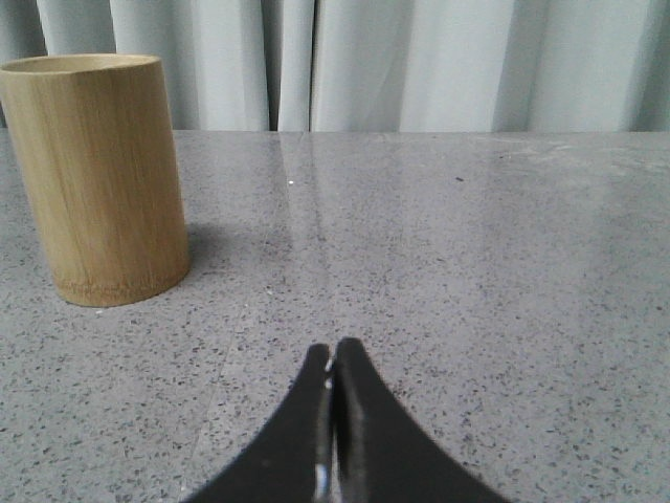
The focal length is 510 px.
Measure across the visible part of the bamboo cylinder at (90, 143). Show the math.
Physical size ≈ 14.8 cm
Opposite edges: (78, 54), (113, 306)
Size in pixels = √((113 - 78)² + (306 - 54)²) = 254 px
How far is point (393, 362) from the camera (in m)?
0.25
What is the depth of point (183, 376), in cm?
24.0
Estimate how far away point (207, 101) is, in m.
0.68
